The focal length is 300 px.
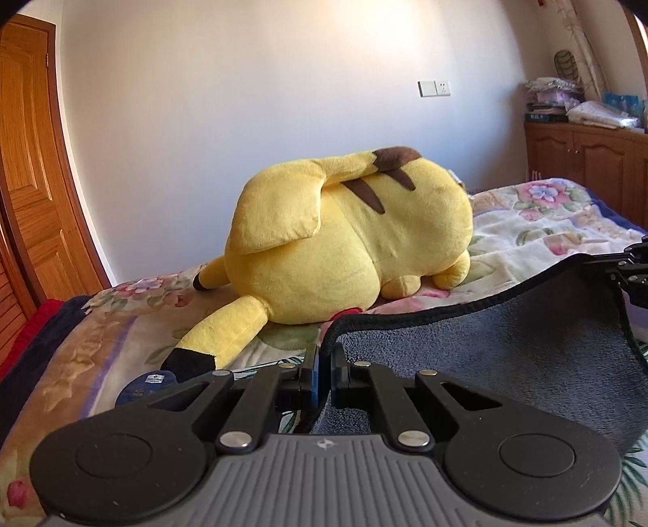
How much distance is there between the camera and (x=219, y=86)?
1.112 meters

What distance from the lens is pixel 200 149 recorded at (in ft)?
4.028

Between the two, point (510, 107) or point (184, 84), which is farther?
point (510, 107)

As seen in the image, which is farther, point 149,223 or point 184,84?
point 149,223

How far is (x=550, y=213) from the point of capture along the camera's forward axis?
23.29 inches

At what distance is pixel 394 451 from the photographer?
56 mm

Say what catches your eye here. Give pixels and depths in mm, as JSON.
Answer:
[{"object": "yellow plush toy", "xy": [357, 243], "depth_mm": 401}, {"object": "bed", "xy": [526, 219], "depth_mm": 596}, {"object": "white wall", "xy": [283, 81], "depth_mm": 1145}]

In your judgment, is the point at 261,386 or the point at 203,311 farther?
the point at 203,311

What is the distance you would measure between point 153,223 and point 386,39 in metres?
1.482

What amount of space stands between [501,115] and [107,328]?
188.1 cm

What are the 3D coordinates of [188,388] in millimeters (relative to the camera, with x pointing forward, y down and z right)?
(81, 33, -43)

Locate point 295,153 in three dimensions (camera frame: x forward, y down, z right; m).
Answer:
(1.301, -0.586, -0.147)

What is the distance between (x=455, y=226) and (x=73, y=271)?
1578 millimetres

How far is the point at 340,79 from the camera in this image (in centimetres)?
116.8

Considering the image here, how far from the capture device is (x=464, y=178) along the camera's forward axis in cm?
142.3

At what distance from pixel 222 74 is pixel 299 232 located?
1.236 m

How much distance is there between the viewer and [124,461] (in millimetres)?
44

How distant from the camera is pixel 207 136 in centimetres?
120.7
